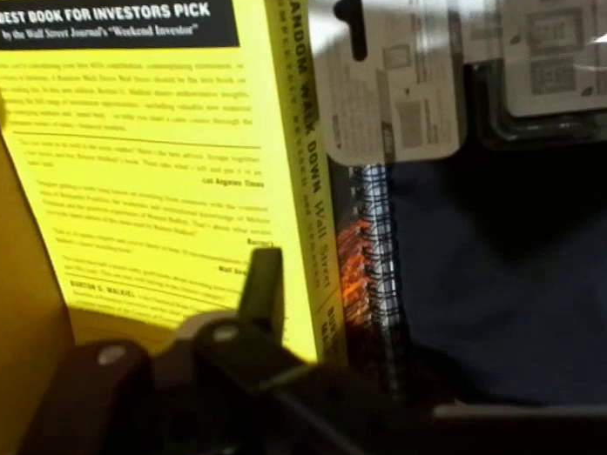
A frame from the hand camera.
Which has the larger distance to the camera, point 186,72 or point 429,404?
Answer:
Point 429,404.
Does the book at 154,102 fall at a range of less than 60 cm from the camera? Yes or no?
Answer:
Yes.
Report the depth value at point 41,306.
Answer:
30.2 cm.
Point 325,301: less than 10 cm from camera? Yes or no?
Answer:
No.
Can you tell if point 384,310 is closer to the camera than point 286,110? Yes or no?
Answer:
No.
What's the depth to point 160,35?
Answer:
21.9 cm.
